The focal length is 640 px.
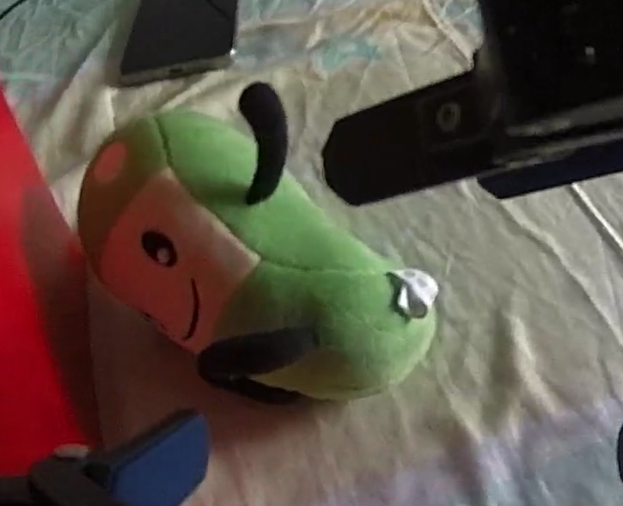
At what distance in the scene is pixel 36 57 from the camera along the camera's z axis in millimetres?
417

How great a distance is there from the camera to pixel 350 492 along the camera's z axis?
20.8cm

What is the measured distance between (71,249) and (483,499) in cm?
19.4

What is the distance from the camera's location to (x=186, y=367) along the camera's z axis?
0.244 meters

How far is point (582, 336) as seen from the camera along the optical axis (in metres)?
0.233

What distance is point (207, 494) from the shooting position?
0.212m

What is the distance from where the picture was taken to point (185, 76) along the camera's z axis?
1.201 feet

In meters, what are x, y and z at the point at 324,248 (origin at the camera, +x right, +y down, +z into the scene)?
(0.004, -0.001, 0.196)

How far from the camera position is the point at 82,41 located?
1.361ft

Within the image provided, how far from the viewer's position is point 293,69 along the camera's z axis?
0.356m

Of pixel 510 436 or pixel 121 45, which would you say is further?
pixel 121 45

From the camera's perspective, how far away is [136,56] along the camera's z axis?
14.79 inches

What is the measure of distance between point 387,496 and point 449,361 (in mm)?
58

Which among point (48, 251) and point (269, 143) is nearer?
point (269, 143)

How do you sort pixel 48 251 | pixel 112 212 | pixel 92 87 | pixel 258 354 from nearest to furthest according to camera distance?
1. pixel 258 354
2. pixel 112 212
3. pixel 48 251
4. pixel 92 87

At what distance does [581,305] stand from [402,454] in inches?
3.79

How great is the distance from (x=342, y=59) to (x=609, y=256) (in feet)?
0.620

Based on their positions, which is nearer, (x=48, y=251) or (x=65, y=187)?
(x=48, y=251)

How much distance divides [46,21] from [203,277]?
0.361 m

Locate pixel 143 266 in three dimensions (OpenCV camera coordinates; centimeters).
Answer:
(-5.4, 0.4, 20.2)

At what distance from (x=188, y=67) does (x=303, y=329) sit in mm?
232

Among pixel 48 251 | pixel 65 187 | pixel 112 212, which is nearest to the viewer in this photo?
pixel 112 212

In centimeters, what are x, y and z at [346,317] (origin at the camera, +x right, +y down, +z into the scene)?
(1.0, 1.9, 19.1)
